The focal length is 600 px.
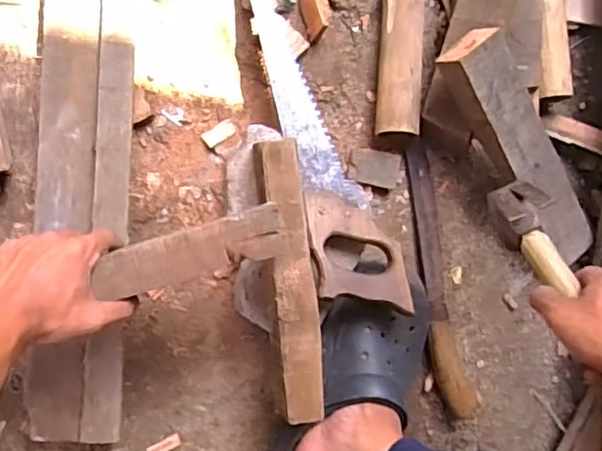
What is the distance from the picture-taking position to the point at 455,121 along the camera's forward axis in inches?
28.14

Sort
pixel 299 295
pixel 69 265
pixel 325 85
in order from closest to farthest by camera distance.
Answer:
pixel 69 265
pixel 299 295
pixel 325 85

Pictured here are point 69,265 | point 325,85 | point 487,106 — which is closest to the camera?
point 69,265

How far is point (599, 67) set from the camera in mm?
800

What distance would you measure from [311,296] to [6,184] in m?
0.357

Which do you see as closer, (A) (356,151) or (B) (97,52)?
(B) (97,52)

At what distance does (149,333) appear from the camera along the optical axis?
2.244 feet

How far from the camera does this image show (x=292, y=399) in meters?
0.594

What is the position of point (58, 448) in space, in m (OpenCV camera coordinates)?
(-0.273, 0.249, 0.663)

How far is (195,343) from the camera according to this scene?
69.7 centimetres

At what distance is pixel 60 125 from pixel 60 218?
0.325ft

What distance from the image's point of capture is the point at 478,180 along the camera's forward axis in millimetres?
783

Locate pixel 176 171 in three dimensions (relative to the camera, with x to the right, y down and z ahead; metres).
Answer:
(-0.147, -0.063, 0.690)

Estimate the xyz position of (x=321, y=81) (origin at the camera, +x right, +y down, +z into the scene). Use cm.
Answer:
(2.3, -17.8, 73.9)

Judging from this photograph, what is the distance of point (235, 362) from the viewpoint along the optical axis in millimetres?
711

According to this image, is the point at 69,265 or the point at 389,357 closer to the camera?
the point at 69,265

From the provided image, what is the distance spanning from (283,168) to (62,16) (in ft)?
0.980

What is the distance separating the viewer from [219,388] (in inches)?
27.72

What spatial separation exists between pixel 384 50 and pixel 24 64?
1.371 feet

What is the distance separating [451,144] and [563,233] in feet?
0.535

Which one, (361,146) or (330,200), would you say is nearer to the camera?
(330,200)

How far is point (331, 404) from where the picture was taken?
0.655m

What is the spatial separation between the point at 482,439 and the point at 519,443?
0.046m
